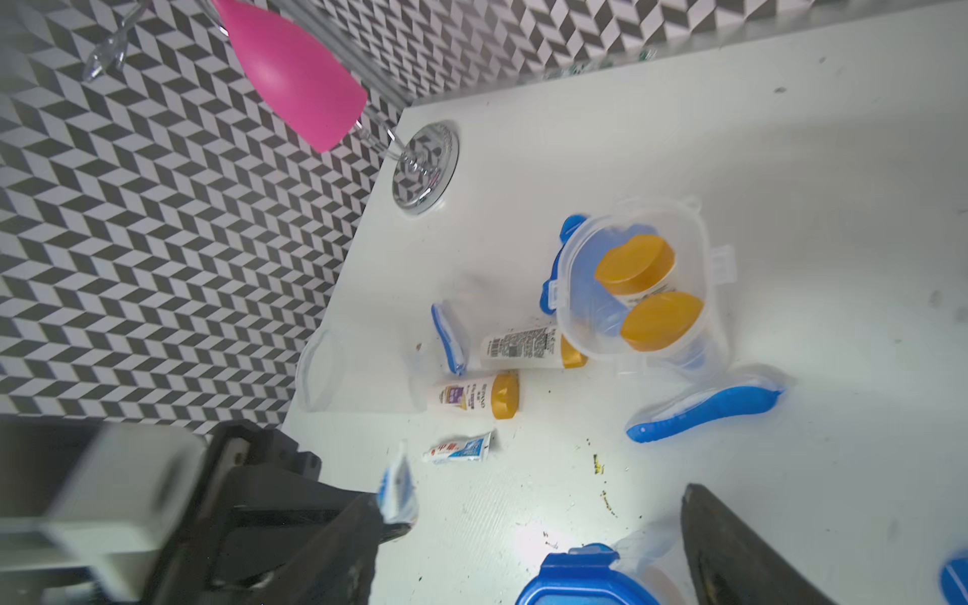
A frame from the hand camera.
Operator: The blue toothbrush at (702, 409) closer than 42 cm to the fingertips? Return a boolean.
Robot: True
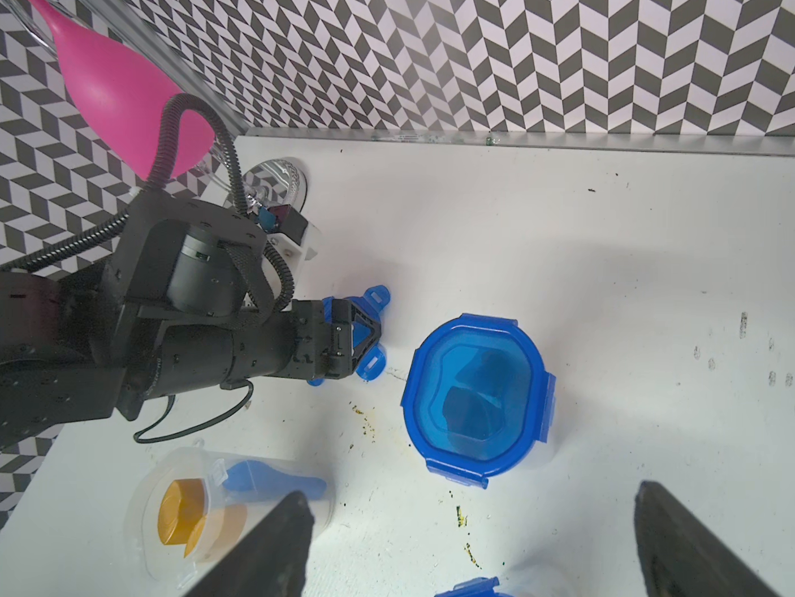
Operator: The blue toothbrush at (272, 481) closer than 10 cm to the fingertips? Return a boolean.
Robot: False
